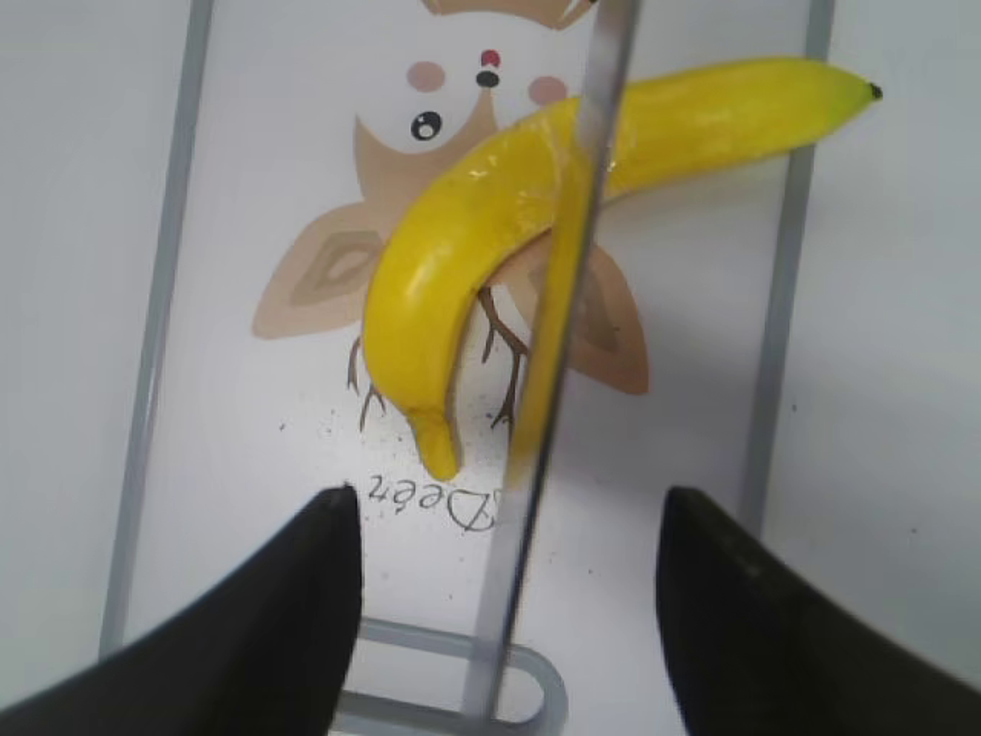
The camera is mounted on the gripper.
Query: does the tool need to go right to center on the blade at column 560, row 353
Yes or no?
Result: yes
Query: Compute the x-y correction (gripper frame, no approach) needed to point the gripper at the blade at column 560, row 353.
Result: right: 0.8 inches, then down: 0.8 inches
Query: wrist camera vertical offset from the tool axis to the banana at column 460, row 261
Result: up: 0.6 inches
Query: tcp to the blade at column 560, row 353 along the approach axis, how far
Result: 5.5 inches
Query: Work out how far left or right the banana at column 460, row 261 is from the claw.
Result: left: 0.5 inches
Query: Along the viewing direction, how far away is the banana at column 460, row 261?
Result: 9.1 inches
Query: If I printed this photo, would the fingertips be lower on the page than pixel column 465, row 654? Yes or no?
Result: no
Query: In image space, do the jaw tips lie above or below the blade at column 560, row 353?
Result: below
